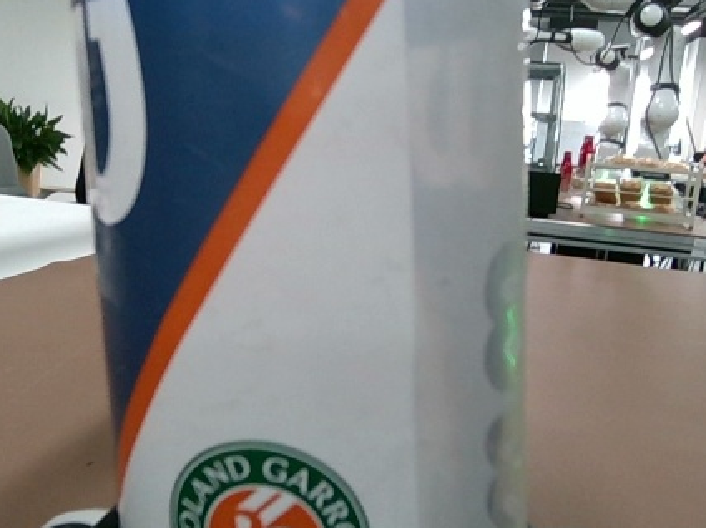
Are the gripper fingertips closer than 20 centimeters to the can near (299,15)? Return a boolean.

True

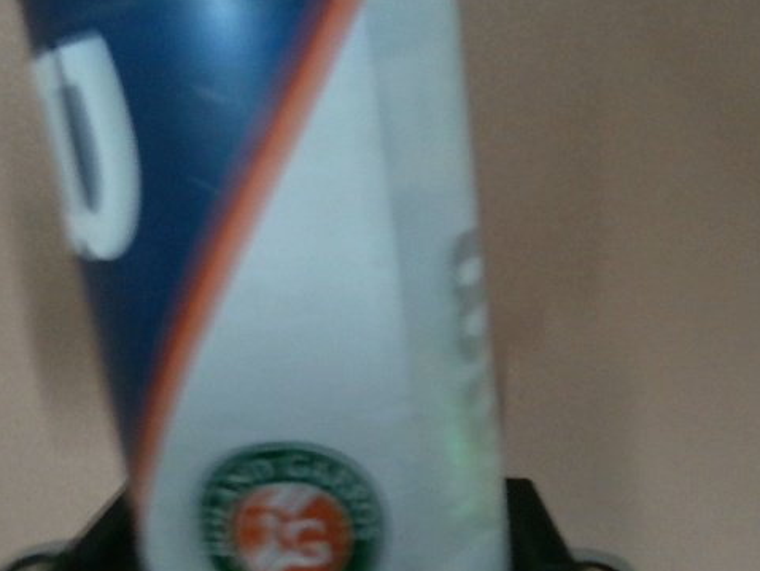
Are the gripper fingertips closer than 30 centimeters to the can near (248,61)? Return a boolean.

True

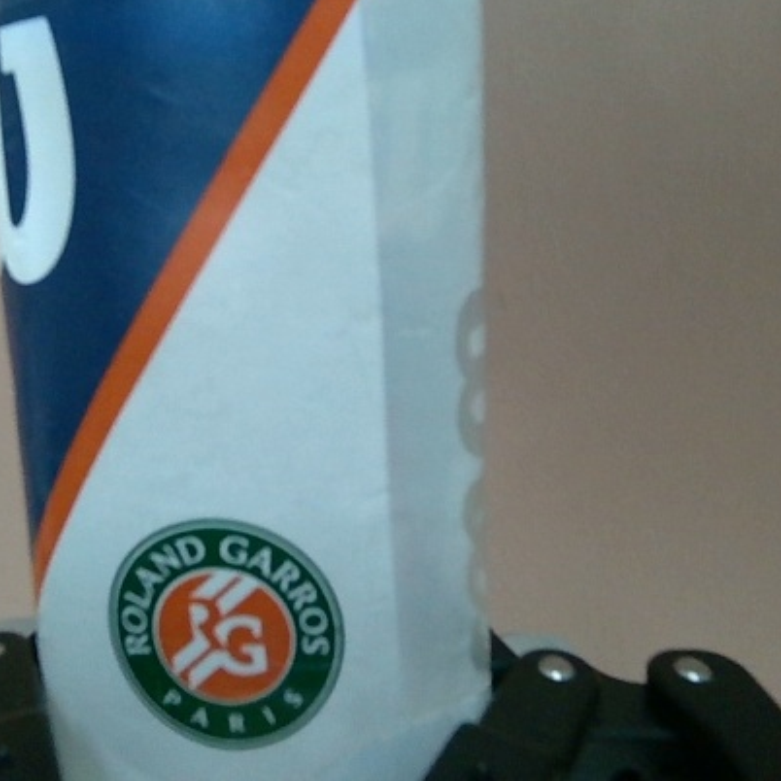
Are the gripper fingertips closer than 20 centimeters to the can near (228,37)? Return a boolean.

True

